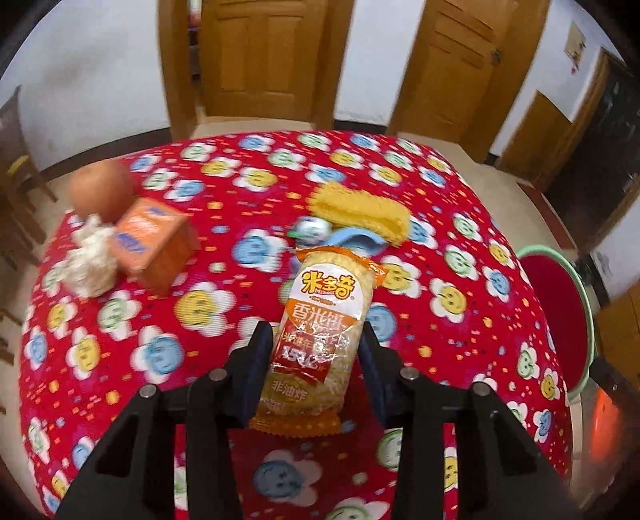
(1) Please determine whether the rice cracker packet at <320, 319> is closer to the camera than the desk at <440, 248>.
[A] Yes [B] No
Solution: A
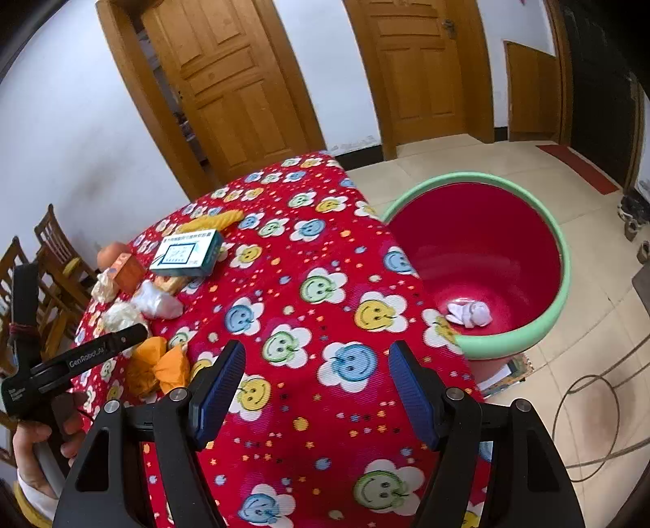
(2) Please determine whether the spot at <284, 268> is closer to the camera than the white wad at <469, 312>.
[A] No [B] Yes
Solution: B
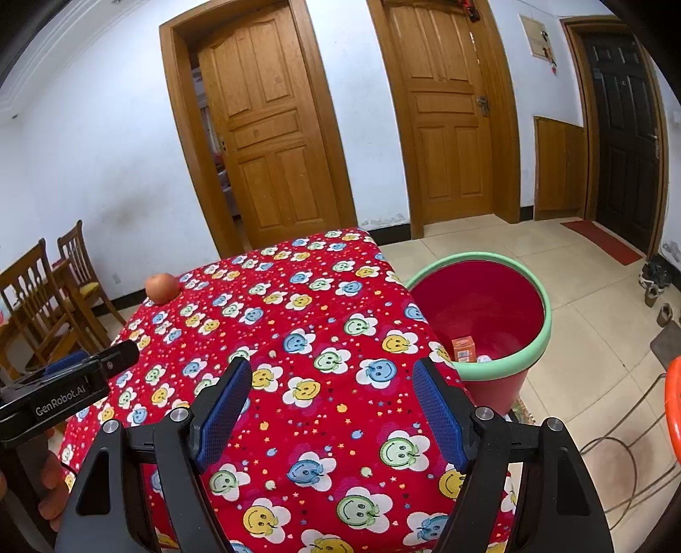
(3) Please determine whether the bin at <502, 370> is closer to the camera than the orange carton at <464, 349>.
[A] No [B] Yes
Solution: B
